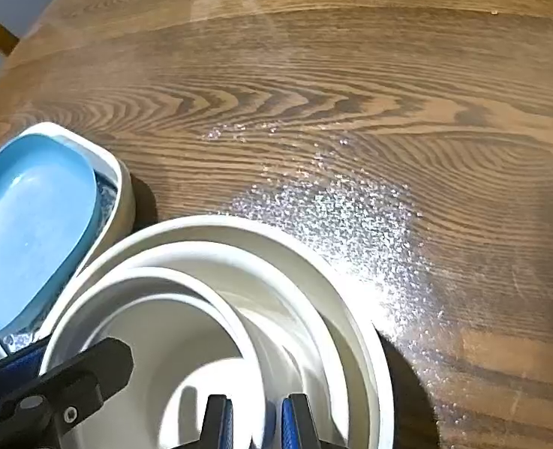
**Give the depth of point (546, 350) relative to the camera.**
approx. 15.5 centimetres

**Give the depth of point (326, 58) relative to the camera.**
approx. 25.7 centimetres

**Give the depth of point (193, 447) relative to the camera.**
approx. 9.0 centimetres

